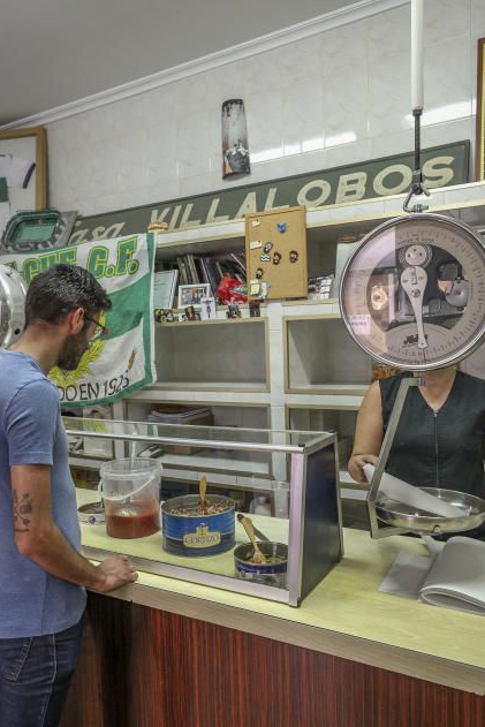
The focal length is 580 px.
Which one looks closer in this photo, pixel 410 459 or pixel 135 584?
pixel 135 584

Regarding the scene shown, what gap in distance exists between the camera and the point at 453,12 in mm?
2941

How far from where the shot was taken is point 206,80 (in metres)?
3.69

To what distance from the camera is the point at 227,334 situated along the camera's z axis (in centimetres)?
372

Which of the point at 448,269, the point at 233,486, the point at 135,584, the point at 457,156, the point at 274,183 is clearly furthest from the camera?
the point at 274,183

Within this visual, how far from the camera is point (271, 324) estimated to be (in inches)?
121

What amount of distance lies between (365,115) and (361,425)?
1959 mm

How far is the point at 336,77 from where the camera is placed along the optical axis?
3276mm

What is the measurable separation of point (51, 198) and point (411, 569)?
3.93 meters

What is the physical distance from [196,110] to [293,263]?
1453mm

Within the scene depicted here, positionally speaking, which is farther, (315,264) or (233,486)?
(315,264)

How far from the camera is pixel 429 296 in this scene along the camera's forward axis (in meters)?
1.21

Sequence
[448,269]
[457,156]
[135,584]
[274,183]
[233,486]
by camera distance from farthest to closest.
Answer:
[274,183] > [457,156] > [233,486] > [135,584] > [448,269]

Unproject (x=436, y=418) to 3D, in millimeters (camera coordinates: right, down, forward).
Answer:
(642, 184, 1933)

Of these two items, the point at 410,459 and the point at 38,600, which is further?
the point at 410,459

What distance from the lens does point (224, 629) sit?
132 centimetres

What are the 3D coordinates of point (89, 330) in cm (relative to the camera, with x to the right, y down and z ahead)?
(-40, -9, 149)

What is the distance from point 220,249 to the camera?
3.53m

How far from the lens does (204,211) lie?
3.63 metres

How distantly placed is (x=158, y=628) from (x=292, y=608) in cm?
38

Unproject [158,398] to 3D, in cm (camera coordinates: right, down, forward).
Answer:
(-50, 21, 347)

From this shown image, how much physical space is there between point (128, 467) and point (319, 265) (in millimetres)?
1973

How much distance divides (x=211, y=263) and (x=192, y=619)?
249 centimetres
